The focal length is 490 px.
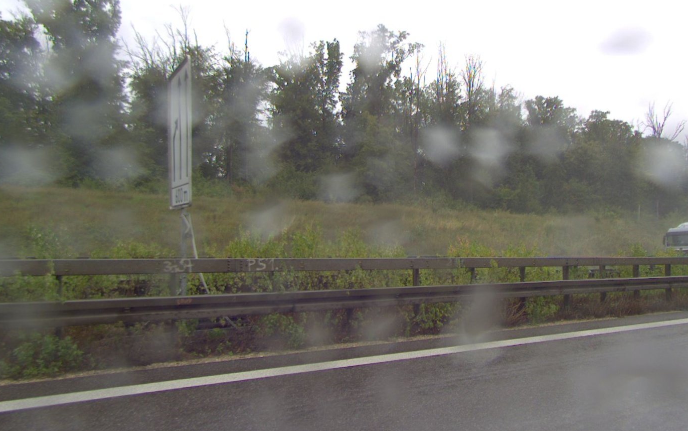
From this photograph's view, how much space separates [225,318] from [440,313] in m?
3.52

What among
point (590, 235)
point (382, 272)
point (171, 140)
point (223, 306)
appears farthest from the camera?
point (590, 235)

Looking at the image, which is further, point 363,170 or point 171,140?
point 363,170

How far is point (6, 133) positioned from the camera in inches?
1637

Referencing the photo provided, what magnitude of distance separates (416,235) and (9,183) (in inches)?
1127

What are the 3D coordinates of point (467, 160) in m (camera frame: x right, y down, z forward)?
(19.72, -8.35, 78.18)

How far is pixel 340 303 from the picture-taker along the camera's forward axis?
24.4 ft

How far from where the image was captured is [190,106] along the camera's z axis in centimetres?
739

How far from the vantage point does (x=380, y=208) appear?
45.4 m

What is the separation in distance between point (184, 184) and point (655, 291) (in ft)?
40.3

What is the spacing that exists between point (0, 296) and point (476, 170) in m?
69.6

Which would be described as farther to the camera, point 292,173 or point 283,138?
point 283,138

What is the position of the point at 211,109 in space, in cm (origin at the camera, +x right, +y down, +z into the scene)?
(-187, -144, 717)

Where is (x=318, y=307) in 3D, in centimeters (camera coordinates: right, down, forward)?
(-38, 132, 740)

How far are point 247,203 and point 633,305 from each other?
102ft

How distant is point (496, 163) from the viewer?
78.1m

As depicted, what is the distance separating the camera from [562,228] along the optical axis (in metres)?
52.6

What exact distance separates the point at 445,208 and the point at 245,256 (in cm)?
4349

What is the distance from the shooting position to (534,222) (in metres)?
52.4

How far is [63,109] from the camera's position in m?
44.6

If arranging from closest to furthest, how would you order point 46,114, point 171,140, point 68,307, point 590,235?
point 68,307 → point 171,140 → point 46,114 → point 590,235

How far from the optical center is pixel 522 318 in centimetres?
923

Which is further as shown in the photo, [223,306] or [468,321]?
[468,321]
